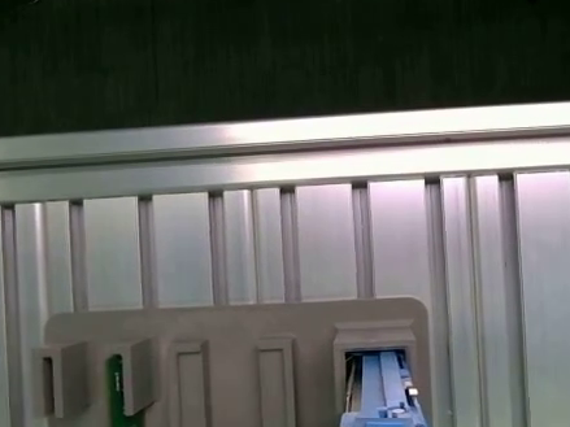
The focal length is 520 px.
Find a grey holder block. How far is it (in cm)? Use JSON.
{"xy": [60, 364], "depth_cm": 25.2}
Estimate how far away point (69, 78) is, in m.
1.048
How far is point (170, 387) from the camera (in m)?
0.265
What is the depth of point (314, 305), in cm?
27.2
